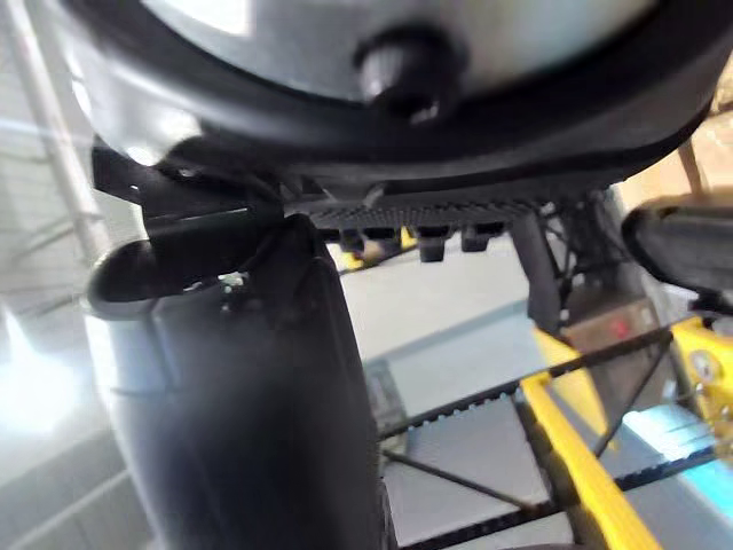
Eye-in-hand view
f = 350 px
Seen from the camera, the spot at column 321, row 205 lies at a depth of 78 mm.
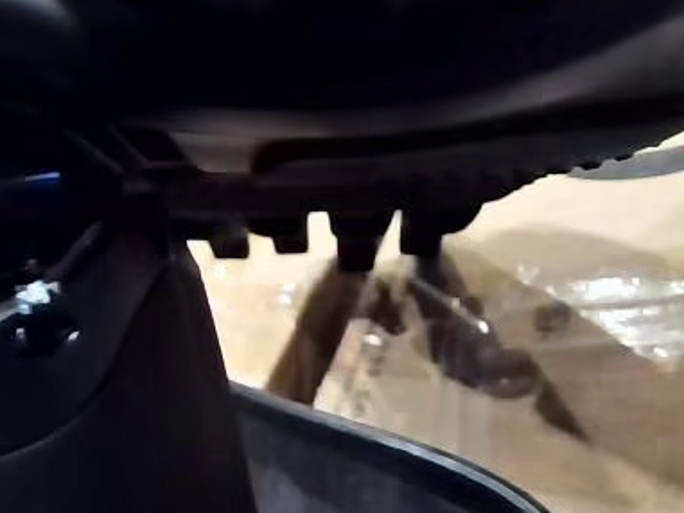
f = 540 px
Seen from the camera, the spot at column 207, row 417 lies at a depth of 71 mm.
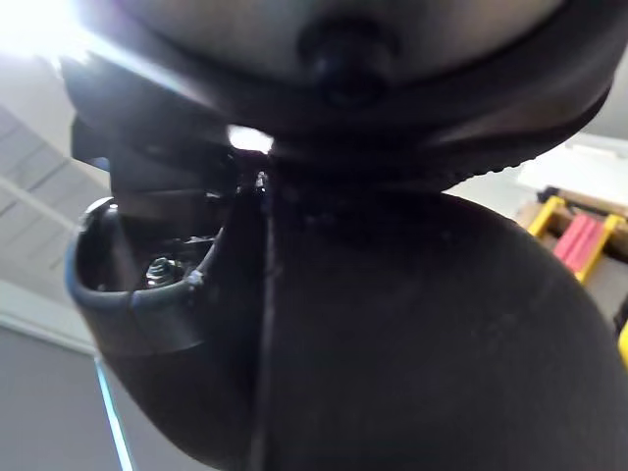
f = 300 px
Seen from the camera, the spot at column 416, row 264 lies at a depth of 62 mm.
